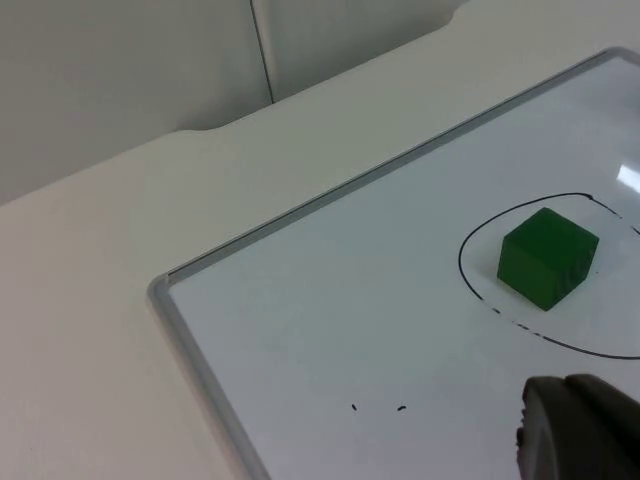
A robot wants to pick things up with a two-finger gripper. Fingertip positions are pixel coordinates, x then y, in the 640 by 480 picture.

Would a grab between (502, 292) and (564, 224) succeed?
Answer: Yes

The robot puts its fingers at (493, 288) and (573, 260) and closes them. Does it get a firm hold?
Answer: No

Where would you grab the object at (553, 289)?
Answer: [[496, 250], [599, 275]]

